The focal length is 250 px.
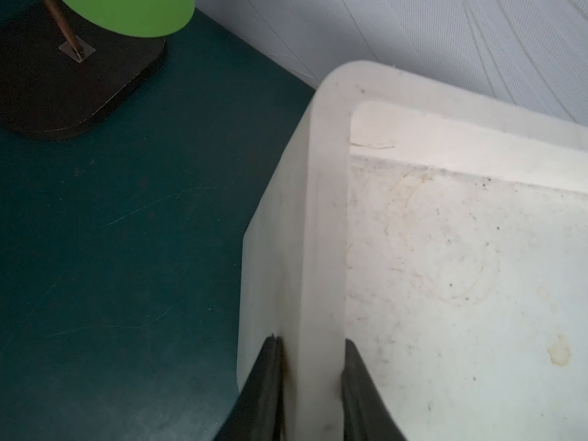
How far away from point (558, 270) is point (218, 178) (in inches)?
13.32

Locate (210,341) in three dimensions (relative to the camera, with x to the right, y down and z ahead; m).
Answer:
(-0.097, 0.133, 0.301)

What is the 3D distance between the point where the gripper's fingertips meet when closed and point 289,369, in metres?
0.023

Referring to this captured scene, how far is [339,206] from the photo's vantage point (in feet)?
0.260

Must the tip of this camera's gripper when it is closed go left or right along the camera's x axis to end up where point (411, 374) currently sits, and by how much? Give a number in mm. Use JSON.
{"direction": "right", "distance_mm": 48}

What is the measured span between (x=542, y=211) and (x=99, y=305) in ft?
1.279

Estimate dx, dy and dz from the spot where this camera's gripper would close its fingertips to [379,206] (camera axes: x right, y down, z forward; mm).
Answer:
(36, -55, 26)

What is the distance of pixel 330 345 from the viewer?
0.242 feet

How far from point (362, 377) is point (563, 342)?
13.2cm

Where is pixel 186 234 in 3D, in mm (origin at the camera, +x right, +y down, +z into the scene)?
(-132, 15, 316)

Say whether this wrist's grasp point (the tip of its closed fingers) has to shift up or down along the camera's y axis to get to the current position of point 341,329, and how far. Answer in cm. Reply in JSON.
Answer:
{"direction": "up", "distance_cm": 1.7}

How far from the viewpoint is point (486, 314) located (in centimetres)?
11.9

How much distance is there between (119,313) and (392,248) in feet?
0.972

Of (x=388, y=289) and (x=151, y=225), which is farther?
(x=151, y=225)

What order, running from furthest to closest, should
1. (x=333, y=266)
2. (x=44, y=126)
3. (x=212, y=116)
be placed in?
(x=212, y=116), (x=44, y=126), (x=333, y=266)

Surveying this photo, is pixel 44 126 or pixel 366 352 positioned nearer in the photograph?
pixel 366 352

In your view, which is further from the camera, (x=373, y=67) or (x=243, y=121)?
(x=243, y=121)

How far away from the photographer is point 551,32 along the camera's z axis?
24.9 centimetres

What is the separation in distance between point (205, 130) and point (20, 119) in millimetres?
180

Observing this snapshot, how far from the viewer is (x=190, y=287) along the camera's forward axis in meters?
0.306

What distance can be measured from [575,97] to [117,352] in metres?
0.612

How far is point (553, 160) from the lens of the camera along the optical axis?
0.114 meters

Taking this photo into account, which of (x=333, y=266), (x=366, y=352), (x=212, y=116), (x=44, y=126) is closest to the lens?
(x=333, y=266)

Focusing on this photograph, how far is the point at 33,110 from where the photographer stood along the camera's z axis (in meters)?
0.280

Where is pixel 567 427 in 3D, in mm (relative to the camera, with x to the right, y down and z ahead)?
(135, 96, 114)

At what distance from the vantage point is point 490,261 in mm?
125

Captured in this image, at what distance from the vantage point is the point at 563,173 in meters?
0.125
